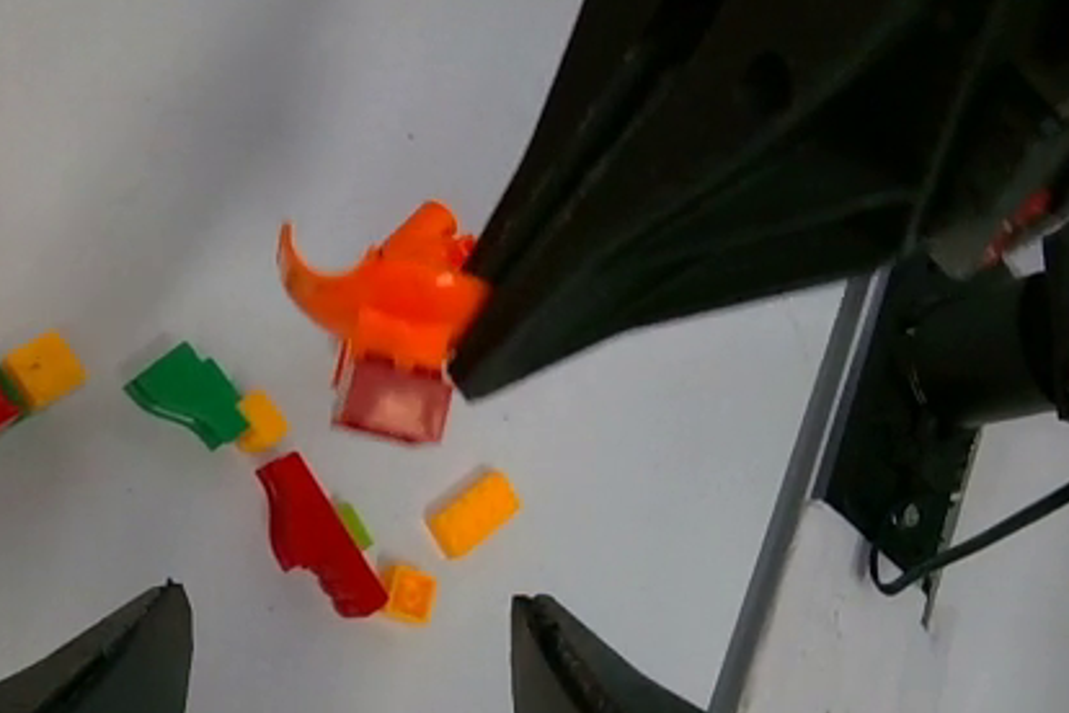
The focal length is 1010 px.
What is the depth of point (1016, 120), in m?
0.125
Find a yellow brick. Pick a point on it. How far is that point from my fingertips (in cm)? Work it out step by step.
Where the fingertips would meet: pixel (346, 610), depth ≈ 14.9 cm
Yellow brick: pixel (42, 368), depth ≈ 26.9 cm
Ahead = object depth − fingertip depth = 26.9 − 14.9 = 12.0 cm
Right of the fingertips ≈ -8.6 cm
Down from the fingertips ≈ -5.0 cm
Distance = √(ahead² + right² + down²) = √(12.0² + (-8.6)² + (-5.0)²) = 15.6 cm
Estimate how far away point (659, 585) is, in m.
0.395
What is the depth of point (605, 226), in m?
0.145
